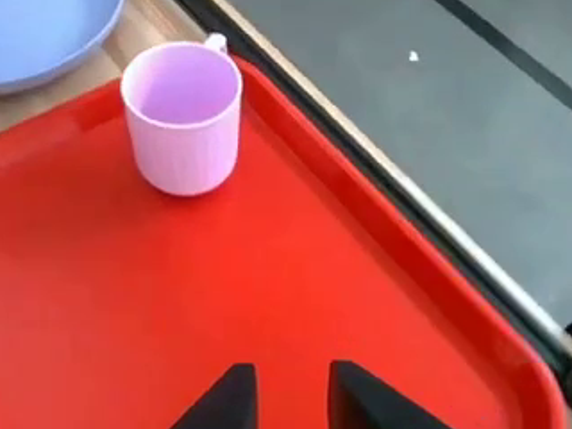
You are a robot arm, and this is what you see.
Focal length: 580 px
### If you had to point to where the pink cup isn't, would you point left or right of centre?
Right.

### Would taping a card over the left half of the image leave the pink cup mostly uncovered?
No.

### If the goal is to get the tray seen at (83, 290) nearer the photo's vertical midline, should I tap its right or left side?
Left.

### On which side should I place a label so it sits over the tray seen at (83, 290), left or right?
Left.

